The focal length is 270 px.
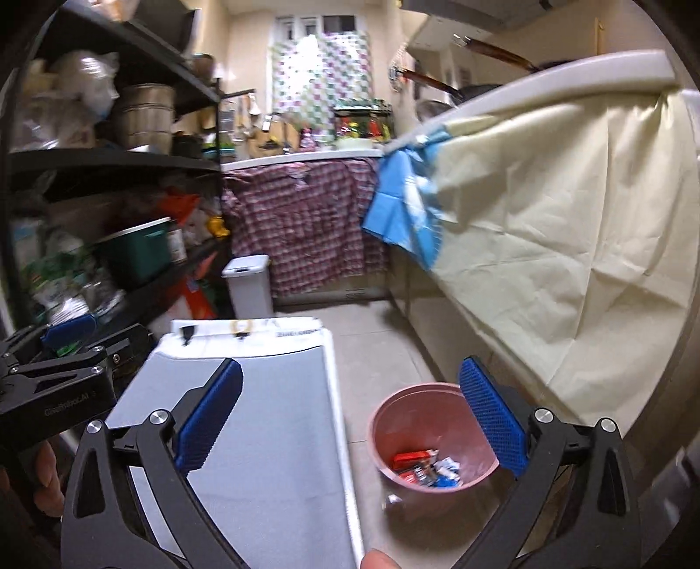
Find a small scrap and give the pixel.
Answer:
(393,499)

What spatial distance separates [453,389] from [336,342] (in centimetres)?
73.1

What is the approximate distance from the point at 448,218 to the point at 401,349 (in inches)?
27.06

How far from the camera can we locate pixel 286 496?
0.26 metres

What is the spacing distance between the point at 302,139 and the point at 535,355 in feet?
5.96

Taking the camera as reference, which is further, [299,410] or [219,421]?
[299,410]

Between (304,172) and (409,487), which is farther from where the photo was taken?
(304,172)

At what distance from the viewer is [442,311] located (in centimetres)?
75.1

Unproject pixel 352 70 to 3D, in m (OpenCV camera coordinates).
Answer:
(0.021, -1.554, 1.470)

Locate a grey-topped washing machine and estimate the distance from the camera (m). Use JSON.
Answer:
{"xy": [245, 438], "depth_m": 0.353}

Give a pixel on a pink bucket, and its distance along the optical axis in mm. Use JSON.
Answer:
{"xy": [390, 420], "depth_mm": 482}

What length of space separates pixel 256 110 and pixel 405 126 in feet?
3.44

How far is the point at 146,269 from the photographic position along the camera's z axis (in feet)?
1.98

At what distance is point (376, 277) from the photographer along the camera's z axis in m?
1.47

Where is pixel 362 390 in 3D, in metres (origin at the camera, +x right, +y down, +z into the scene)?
(0.043, 0.360, 0.883)

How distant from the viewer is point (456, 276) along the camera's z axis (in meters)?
0.53

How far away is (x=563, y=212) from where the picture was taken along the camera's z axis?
247 mm

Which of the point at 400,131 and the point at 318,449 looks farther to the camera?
the point at 400,131

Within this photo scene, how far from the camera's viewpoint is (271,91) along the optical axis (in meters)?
1.51

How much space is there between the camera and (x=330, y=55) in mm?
1426
